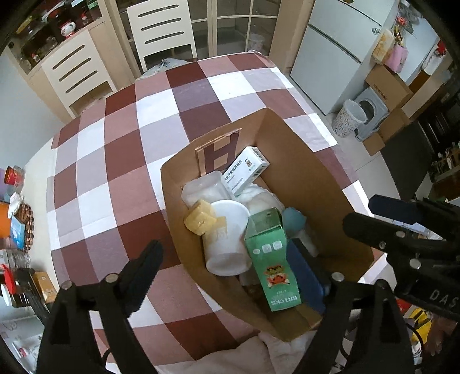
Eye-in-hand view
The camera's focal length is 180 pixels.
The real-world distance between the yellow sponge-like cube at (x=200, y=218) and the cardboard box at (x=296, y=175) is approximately 142 mm.
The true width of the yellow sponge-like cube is 35 mm.
